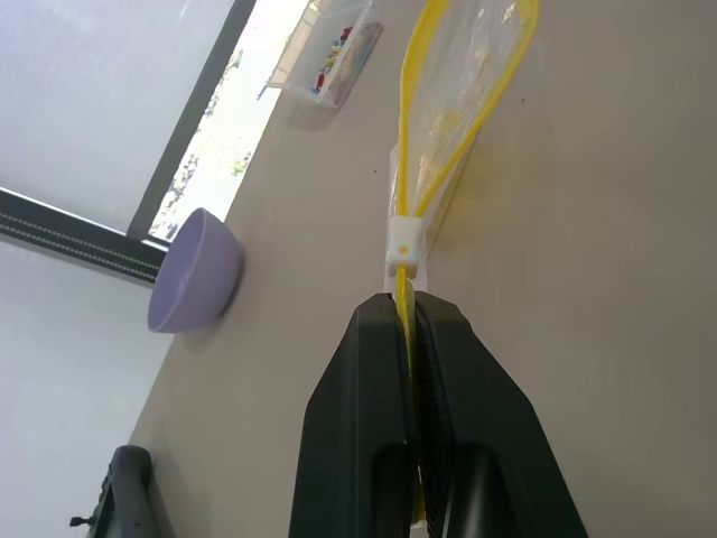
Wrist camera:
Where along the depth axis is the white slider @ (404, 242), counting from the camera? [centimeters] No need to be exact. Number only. 10
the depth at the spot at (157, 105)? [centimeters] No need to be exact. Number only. 67
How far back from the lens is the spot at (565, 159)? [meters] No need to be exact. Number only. 0.18
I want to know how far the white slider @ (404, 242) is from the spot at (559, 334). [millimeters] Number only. 94
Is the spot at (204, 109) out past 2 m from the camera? No.
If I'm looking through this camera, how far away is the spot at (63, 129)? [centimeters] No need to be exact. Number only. 62
